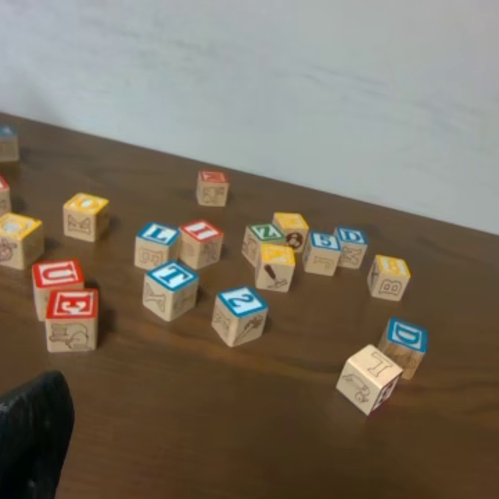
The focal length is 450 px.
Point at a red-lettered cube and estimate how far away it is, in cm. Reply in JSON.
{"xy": [71, 312], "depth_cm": 28.9}
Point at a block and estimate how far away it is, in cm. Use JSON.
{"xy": [370, 374], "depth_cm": 30.6}
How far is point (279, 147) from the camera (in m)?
0.603
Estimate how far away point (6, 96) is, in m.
0.593
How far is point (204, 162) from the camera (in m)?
0.618
